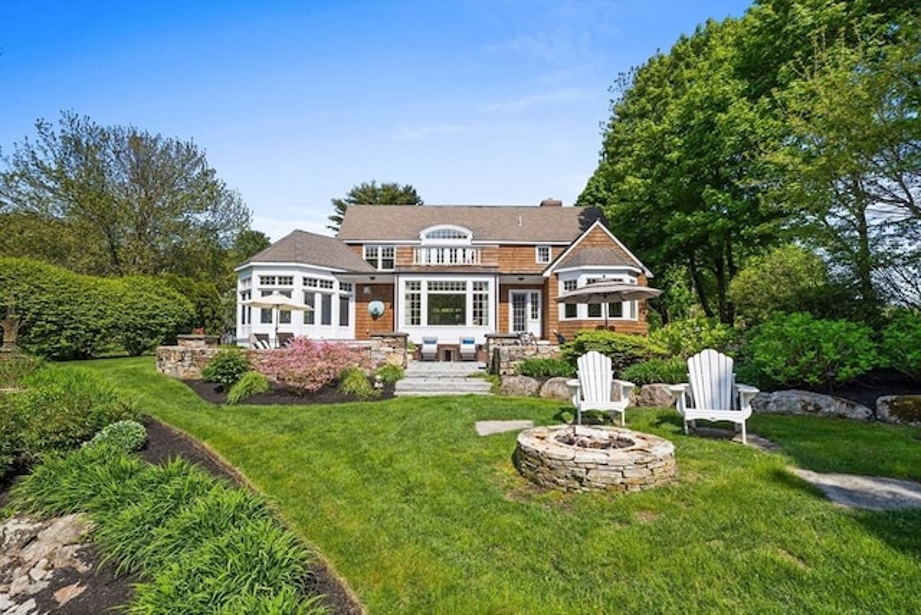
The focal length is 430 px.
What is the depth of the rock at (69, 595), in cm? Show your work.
Opposite edges: (58, 604), (86, 586)
Actual size ≈ 25.0 cm
Size in pixels = √((86 - 58)² + (604 - 586)²) = 33 px
Depth = focal length · actual size / size in pixels = 430 · 25.0 / 33 = 325.8 cm
